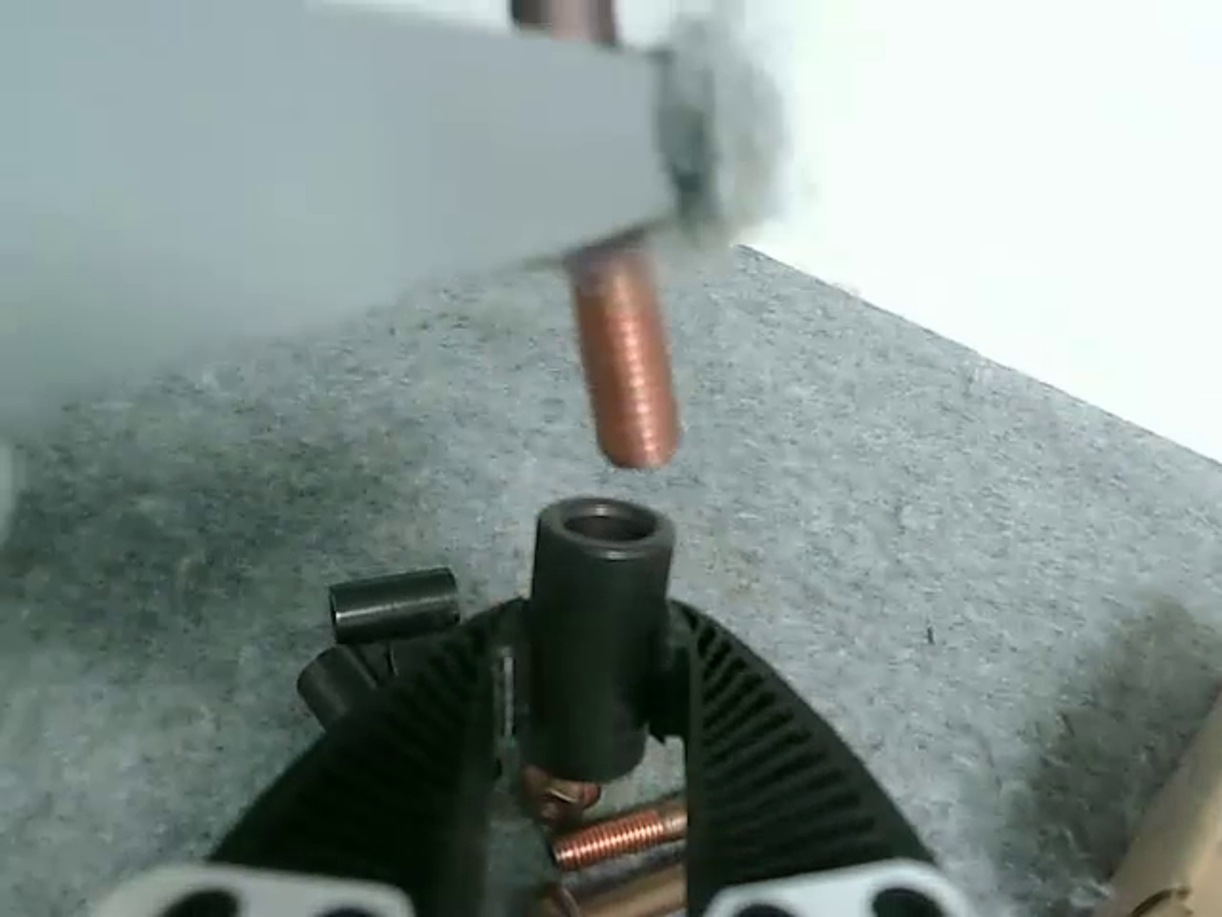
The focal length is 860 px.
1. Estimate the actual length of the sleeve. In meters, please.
0.041 metres
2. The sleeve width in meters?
0.019 metres
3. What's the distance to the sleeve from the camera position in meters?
0.113 metres
